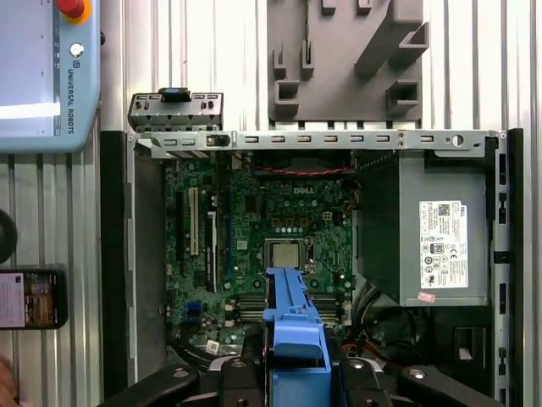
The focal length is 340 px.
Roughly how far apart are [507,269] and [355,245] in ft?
0.597

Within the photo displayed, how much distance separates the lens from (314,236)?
0.435 metres

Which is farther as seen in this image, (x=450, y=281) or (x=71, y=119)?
(x=71, y=119)

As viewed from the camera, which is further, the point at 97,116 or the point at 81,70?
the point at 97,116

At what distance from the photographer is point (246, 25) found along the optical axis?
0.451 meters

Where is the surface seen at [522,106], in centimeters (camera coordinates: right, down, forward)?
(34.4, -13.9, 45.4)

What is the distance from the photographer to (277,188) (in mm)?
434

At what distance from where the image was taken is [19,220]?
0.450m

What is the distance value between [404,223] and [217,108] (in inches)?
7.97

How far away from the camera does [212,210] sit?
37.6 cm

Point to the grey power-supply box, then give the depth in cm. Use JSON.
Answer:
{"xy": [432, 242], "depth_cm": 29.5}

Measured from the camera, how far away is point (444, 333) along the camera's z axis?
0.405 meters

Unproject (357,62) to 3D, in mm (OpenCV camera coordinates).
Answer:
(111, -187, 428)

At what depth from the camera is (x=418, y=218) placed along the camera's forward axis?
0.295 meters

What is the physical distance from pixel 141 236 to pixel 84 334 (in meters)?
0.239

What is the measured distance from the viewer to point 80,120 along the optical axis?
409 millimetres

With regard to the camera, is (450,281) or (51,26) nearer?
(450,281)

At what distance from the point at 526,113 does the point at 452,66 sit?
0.120m
